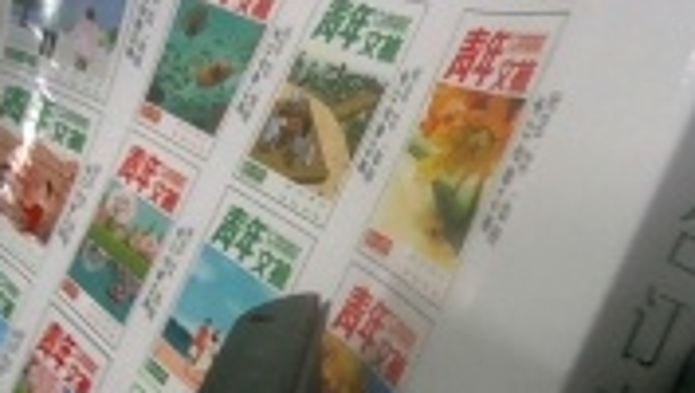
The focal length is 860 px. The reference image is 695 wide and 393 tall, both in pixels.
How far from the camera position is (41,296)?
17.1cm

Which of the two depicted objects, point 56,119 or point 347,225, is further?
point 56,119

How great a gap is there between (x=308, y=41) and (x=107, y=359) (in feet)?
0.218

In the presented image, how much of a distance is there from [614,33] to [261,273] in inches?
2.74

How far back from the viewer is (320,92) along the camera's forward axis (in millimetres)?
134

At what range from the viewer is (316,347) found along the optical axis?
3.39 inches

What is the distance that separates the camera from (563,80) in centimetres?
8.5

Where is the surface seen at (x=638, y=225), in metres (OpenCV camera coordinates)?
(0.025, 0.003, 0.073)

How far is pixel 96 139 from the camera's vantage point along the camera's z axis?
0.558ft

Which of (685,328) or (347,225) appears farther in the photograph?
(347,225)

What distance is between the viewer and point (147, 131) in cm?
16.1

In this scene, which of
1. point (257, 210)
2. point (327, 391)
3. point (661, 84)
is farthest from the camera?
point (257, 210)

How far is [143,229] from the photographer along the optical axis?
155 mm

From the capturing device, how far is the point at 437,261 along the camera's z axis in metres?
0.091

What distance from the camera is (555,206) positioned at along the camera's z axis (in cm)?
8.1

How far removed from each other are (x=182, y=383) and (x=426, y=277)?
0.063m

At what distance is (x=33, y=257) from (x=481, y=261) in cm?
11.8

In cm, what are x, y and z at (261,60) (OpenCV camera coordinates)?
(-1.4, -2.2, 14.5)

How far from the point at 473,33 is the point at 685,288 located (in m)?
0.038

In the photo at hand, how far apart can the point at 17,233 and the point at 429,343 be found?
4.72 inches

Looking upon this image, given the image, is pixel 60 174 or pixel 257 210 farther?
pixel 60 174

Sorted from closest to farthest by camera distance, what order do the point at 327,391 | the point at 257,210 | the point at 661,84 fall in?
1. the point at 661,84
2. the point at 327,391
3. the point at 257,210

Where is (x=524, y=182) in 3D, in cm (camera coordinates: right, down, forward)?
(1.8, -0.1, 8.5)
